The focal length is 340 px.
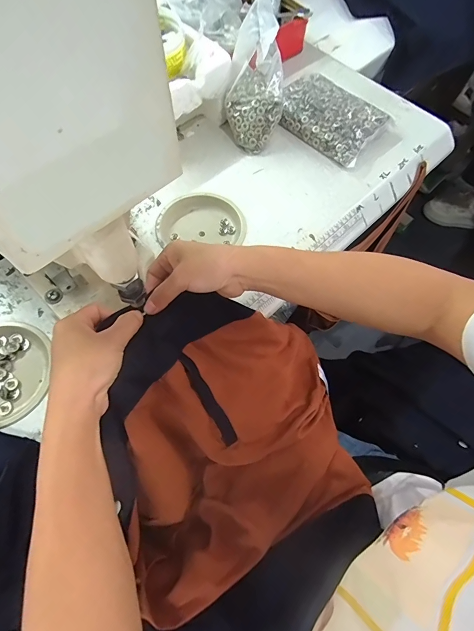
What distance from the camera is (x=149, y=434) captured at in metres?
0.353

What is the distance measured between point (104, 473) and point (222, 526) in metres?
0.214

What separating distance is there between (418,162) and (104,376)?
0.556 metres

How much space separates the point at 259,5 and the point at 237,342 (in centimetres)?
44.6

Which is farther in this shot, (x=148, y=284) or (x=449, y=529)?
(x=148, y=284)

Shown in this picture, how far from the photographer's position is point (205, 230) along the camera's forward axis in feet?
1.616

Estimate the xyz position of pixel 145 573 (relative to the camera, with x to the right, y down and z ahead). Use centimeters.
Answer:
(-10.7, 30.3, 40.1)

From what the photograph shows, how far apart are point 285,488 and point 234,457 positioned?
0.343 ft

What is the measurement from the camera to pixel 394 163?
1.756 ft

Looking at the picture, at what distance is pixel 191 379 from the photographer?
36.1 cm

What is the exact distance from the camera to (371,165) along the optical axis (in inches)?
21.02

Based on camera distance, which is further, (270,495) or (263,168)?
(263,168)

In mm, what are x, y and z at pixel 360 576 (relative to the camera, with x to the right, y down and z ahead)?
(86, 183, 240)

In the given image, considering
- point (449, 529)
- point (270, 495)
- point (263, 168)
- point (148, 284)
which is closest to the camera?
point (449, 529)

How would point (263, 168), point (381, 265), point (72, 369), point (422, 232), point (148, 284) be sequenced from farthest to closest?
point (422, 232) → point (263, 168) → point (148, 284) → point (381, 265) → point (72, 369)

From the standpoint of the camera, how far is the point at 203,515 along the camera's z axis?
1.431 ft

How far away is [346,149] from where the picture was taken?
518mm

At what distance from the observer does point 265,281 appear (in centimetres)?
34.1

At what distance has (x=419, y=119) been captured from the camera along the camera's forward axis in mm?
585

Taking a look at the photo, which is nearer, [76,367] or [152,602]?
[76,367]

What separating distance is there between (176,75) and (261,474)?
569mm

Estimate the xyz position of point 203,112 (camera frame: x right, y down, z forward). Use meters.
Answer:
(-0.055, -0.337, 0.567)

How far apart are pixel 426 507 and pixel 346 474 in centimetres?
22.3
